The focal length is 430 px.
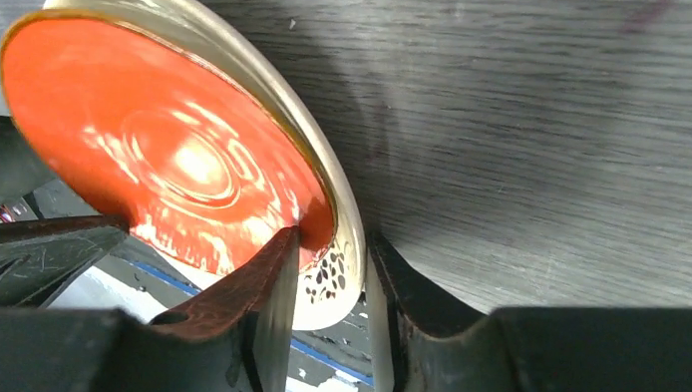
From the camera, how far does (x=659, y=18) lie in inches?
2.91

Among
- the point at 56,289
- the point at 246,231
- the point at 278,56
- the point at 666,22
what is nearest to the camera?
the point at 666,22

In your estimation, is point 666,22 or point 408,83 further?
point 408,83

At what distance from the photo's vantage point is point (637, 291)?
0.109m

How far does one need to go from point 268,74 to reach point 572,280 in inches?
3.85

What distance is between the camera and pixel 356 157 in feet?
0.434

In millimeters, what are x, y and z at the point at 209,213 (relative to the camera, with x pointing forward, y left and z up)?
(158, 50, -7)

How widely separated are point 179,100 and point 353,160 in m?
0.053

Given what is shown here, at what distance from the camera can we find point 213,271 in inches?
7.01

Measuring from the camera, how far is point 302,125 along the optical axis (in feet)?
0.374

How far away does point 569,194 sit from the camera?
103 mm

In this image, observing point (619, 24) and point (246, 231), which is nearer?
point (619, 24)

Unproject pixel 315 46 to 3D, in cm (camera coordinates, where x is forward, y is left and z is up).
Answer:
(11.6, 0.8, 4.0)

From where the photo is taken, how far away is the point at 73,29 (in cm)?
11.2

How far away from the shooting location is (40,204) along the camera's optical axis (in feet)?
1.153

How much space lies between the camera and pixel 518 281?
0.421ft

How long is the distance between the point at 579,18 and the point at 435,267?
0.086m

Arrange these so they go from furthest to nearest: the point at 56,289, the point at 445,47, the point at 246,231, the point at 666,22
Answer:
the point at 56,289 > the point at 246,231 > the point at 445,47 > the point at 666,22

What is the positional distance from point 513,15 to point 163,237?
15.4 cm

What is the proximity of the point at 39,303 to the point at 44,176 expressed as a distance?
7.0 cm

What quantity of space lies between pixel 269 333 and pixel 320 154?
0.052m

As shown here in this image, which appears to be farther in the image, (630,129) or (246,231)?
(246,231)

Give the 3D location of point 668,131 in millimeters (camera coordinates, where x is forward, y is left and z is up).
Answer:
(84, -63, 13)
